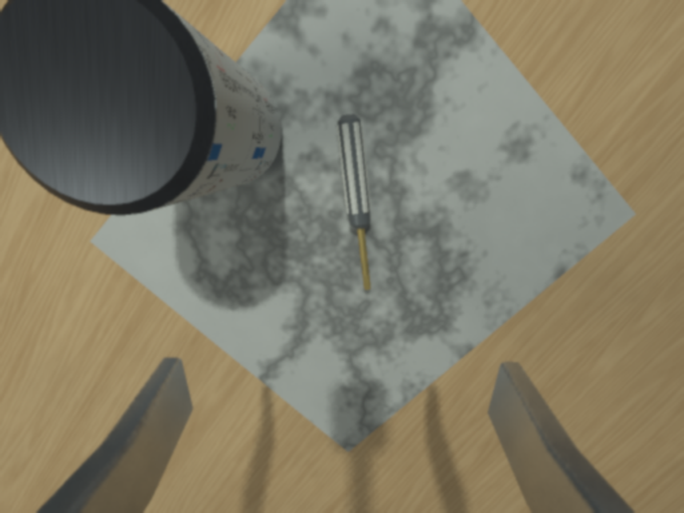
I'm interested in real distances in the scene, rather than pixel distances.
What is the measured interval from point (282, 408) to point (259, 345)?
0.175 ft

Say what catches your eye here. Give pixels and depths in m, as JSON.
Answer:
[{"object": "can", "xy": [127, 106], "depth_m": 0.103}, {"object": "screwdriver", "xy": [356, 182], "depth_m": 0.214}]

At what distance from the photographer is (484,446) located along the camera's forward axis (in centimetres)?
27.9

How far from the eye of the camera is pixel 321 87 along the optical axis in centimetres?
21.3

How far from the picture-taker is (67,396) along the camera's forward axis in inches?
10.66

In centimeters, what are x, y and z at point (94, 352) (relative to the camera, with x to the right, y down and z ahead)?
(-17.6, 6.8, 26.1)

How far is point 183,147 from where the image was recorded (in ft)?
0.346

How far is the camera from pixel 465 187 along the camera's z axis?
0.228m

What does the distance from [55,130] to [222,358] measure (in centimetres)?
19.1

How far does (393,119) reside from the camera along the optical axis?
0.714 feet

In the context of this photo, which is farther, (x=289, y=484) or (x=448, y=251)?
(x=289, y=484)

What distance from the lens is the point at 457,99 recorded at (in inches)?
8.44

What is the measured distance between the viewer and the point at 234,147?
132 mm

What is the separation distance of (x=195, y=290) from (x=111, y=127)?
0.159 m

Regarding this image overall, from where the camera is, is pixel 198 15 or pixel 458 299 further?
pixel 458 299

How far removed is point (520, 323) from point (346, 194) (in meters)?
0.149

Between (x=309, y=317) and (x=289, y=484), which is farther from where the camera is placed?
(x=289, y=484)

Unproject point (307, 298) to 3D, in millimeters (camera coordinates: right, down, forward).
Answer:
(-23, 28, 248)
